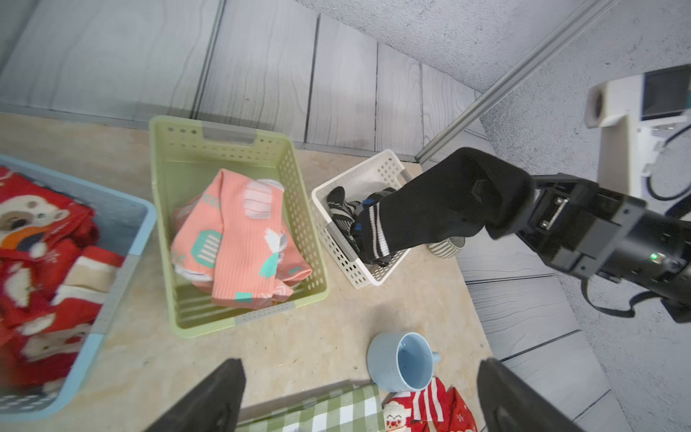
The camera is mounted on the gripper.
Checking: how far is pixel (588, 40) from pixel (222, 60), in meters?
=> 0.75 m
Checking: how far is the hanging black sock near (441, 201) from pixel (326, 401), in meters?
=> 0.35 m
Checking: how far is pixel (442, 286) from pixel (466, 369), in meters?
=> 0.19 m
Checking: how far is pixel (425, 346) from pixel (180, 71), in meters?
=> 0.60 m
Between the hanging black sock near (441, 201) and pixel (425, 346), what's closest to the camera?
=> the hanging black sock near (441, 201)
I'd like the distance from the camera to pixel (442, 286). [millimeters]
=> 670 mm
